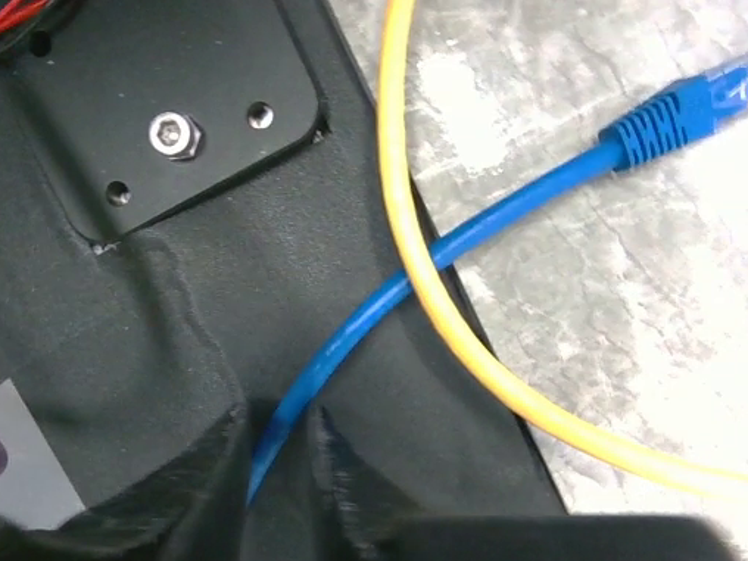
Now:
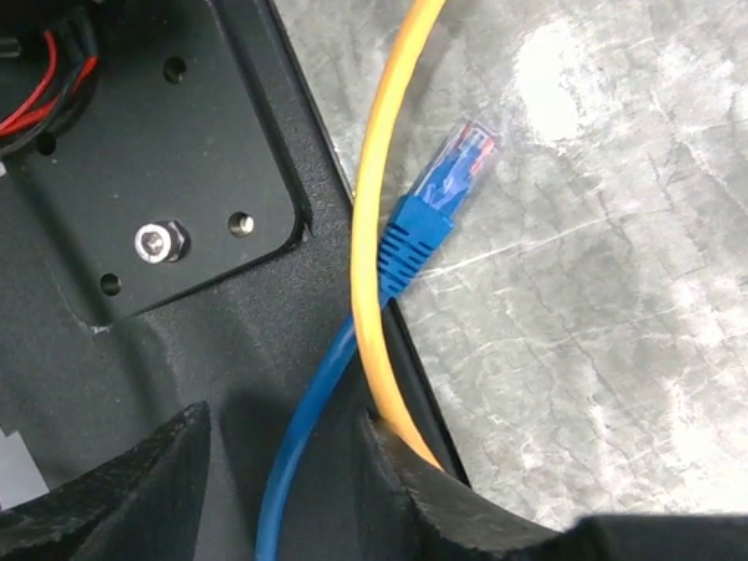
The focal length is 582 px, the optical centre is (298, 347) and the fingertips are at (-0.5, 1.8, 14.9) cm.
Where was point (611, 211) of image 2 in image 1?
[626, 84]
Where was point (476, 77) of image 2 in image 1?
out of view
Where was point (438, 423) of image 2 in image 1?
[471, 320]
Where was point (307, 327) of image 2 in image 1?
[332, 229]
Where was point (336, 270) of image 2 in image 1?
[358, 165]
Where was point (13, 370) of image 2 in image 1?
[4, 307]
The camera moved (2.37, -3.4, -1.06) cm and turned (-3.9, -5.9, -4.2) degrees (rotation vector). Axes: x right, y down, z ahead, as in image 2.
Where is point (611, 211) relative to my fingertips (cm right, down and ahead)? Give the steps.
Match in image 1: (626, 84)
Lens distortion: small
With the camera's turn undone = (626, 84) rotated by (3.9, 5.9, 4.2) degrees = (746, 44)
Shift in y = 44 - 211 = -167 px
Pixels from centre = 44 - 347 = -303 px
Depth = (focal length * move down - pixels from centre * move ahead) / shift = (582 * (-3.4) - (-303) * (-1.06)) / (-167) = (-1978.8 - 321.18) / (-167) = -2299.98 / (-167) = 13.8 cm
Right of the camera = (x - centre x) * depth / focal length = (611 - 298) * 13.8 / 582 = 7.4 cm
Down from the camera = (y - centre y) * depth / focal length = (211 - 347) * 13.8 / 582 = -3.2 cm
From the fingertips = (right, down, depth) - fingertips = (7.4, -3.2, 13.8) - (-0.5, 1.8, 14.9) = (7.9, -5.0, -1.1) cm
Between the fingers? no
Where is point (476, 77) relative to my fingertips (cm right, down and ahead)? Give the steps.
Match in image 1: out of view, so can't triangulate
Depth by eye ≈ 13.5 cm
Right of the camera = (x - centre x) * depth / focal length = (476 - 298) * 13.5 / 582 = 4.1 cm
Down from the camera = (y - centre y) * depth / focal length = (77 - 347) * 13.5 / 582 = -6.3 cm
From the fingertips = (right, down, depth) - fingertips = (4.1, -6.3, 13.5) - (-0.5, 1.8, 14.9) = (4.6, -8.1, -1.4) cm
Between the fingers? no
